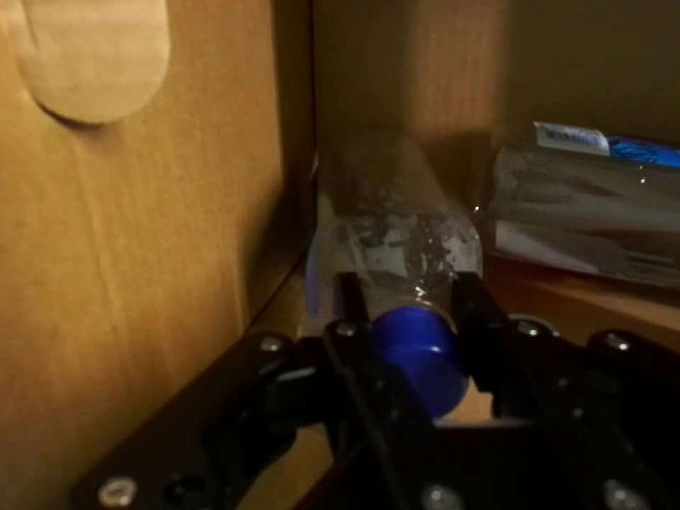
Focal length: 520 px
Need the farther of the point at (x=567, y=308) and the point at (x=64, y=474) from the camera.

the point at (x=567, y=308)

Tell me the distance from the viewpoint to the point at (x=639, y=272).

256 mm

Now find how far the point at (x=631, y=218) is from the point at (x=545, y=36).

98 mm

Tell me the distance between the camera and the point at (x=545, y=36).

261 mm

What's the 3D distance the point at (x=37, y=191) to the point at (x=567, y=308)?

221 mm

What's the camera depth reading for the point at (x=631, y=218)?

245 mm

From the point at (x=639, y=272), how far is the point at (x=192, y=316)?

214 mm

